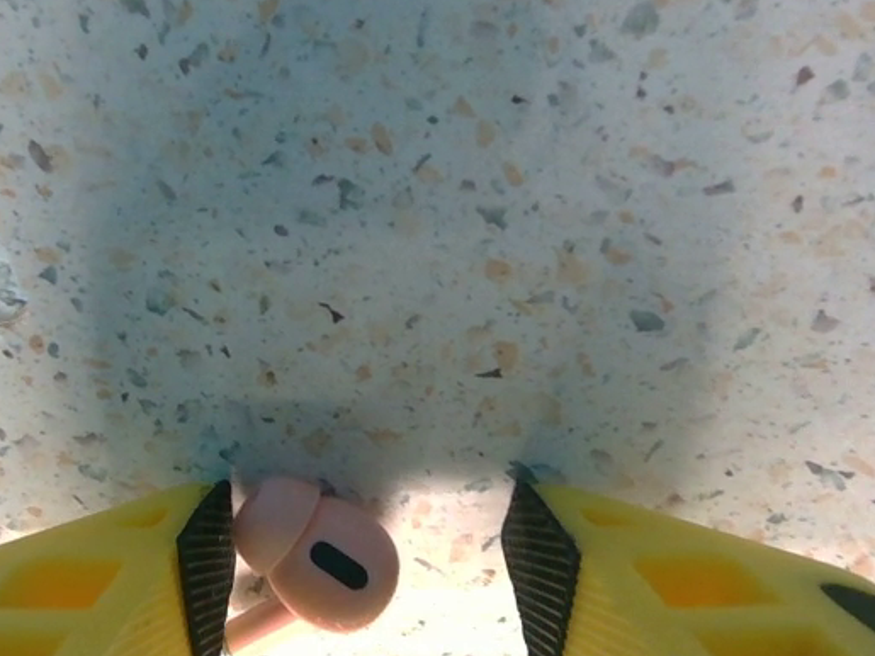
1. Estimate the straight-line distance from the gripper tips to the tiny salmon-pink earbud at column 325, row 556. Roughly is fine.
About 1 centimeter from the tiny salmon-pink earbud at column 325, row 556.
